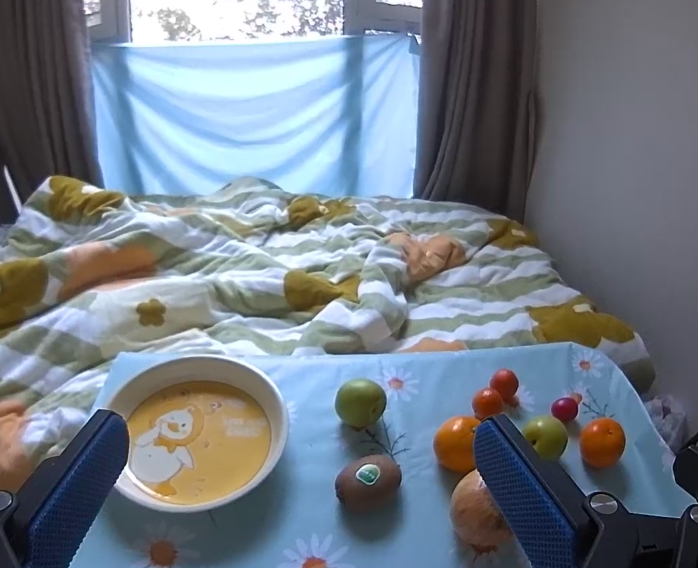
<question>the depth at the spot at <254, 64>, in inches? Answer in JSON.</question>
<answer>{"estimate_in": 54}</answer>
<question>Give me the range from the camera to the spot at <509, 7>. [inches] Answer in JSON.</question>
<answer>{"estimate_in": 46}</answer>
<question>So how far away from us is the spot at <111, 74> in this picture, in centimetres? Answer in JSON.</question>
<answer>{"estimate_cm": 127}</answer>
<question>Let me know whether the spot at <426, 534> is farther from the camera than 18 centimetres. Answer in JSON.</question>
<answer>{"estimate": true}</answer>
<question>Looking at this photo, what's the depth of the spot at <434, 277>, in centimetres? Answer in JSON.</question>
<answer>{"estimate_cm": 104}</answer>
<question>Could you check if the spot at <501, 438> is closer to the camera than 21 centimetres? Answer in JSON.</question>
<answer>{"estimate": true}</answer>
